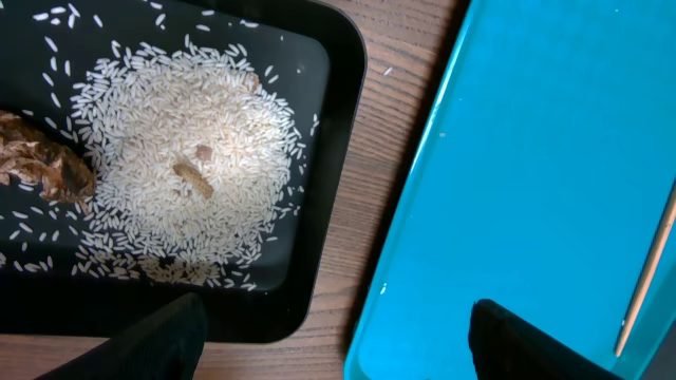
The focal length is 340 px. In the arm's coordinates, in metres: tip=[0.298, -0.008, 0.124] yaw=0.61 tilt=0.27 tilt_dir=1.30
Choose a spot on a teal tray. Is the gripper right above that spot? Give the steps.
Teal tray: at (541, 179)
Where the gripper would land: (294, 186)
Error right in the picture ~ 0.186 m
Error up in the picture ~ -0.003 m
Picture right, in the arm's axes = (cos(yaw), sin(yaw)) = (cos(0.61), sin(0.61)) = (0.820, 0.573)
Picture up, in the arm's axes = (-sin(yaw), cos(yaw)) = (-0.573, 0.820)
Move = error right * picture right + error up * picture up = 0.186 * (0.820, 0.573) + (-0.003) * (-0.573, 0.820) = (0.154, 0.104) m
New position = tip + move = (0.298, -0.008) + (0.154, 0.104) = (0.452, 0.096) m
Length of the move = sqrt(0.154**2 + 0.104**2) = 0.186 m
Lined up (within 0.02 m)? 0.186 >= 0.02, so no
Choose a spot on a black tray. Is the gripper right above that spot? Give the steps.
Black tray: at (57, 304)
Where the gripper would land: (294, 186)
Error right in the picture ~ -0.139 m
Error up in the picture ~ -0.061 m
Picture right, in the arm's axes = (cos(yaw), sin(yaw)) = (cos(0.61), sin(0.61)) = (0.820, 0.573)
Picture up, in the arm's axes = (-sin(yaw), cos(yaw)) = (-0.573, 0.820)
Move = error right * picture right + error up * picture up = -0.139 * (0.820, 0.573) + (-0.061) * (-0.573, 0.820) = (-0.079, -0.130) m
New position = tip + move = (0.298, -0.008) + (-0.079, -0.130) = (0.219, -0.138) m
Length of the move = sqrt((-0.079)**2 + (-0.130)**2) = 0.152 m
Lined up (within 0.02 m)? 0.152 >= 0.02, so no
